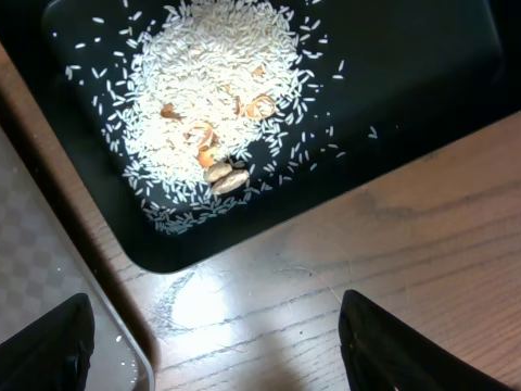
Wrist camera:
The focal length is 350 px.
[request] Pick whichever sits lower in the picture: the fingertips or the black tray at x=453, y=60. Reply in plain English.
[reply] In the picture, the fingertips appear lower than the black tray at x=453, y=60.
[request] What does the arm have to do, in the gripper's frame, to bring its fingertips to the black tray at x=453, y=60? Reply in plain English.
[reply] My fingers reach the black tray once I move 0.15 meters to the right, 0.06 meters up and 0.16 meters forward.
